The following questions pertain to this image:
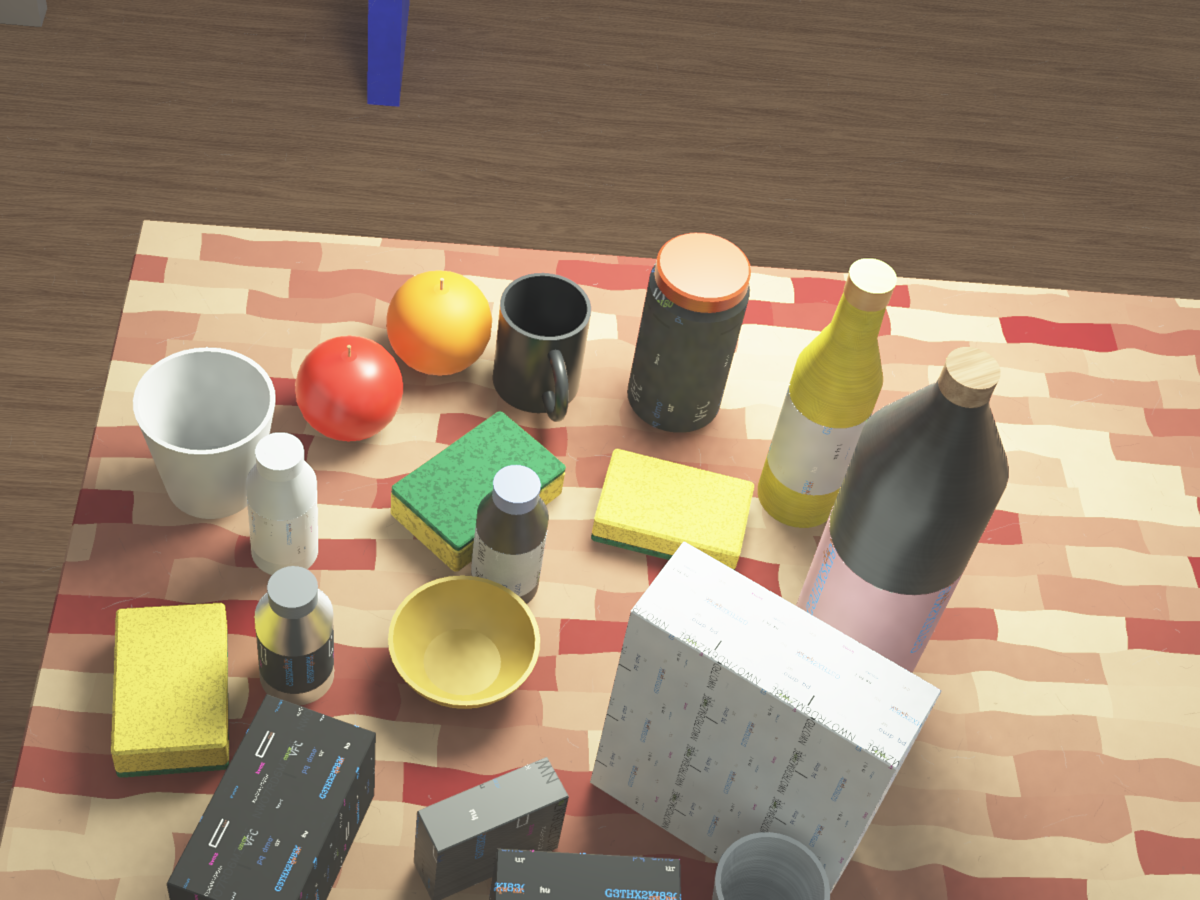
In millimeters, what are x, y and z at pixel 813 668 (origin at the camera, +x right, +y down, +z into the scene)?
(115, 118, 902)

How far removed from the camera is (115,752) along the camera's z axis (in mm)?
1010

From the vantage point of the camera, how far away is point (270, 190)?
225.2 cm

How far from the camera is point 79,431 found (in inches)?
77.44

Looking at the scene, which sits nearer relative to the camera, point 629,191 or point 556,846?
point 556,846

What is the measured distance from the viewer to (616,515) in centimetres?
117.0

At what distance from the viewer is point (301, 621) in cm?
101.8

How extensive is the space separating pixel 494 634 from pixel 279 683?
0.486 feet

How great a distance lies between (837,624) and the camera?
1.044m

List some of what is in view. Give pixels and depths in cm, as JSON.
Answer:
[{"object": "bottle", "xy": [828, 403], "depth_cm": 110.8}, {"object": "cup", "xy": [205, 418], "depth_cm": 117.6}]

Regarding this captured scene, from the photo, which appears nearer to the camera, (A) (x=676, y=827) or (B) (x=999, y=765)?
(A) (x=676, y=827)

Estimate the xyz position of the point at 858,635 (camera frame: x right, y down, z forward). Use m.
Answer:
(0.160, 0.115, 1.039)

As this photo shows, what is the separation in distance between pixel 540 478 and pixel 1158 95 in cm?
179.1

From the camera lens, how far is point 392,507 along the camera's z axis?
3.838ft

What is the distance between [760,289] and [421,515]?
1.234 ft

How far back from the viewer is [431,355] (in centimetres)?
122.0

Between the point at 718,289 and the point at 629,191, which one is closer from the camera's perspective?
the point at 718,289

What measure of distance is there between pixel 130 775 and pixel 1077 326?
0.822m
